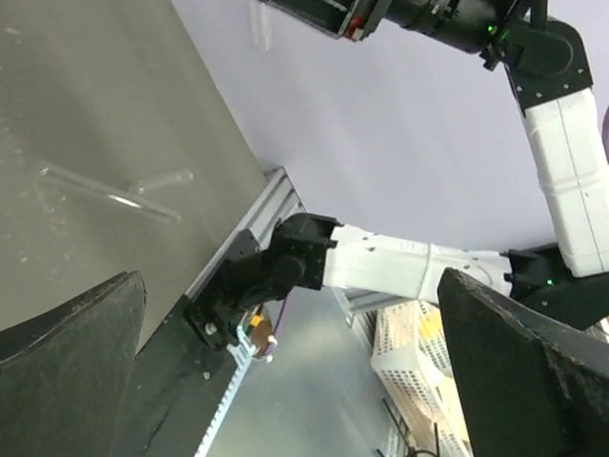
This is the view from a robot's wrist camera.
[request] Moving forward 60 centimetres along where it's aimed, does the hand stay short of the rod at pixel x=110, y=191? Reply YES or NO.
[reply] NO.
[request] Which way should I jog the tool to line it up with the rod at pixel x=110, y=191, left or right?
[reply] Left.
